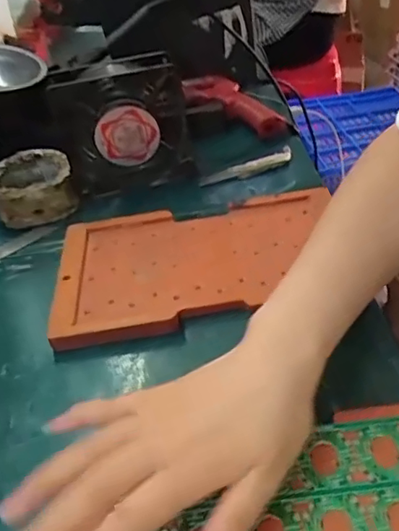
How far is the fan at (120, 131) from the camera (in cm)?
56.1
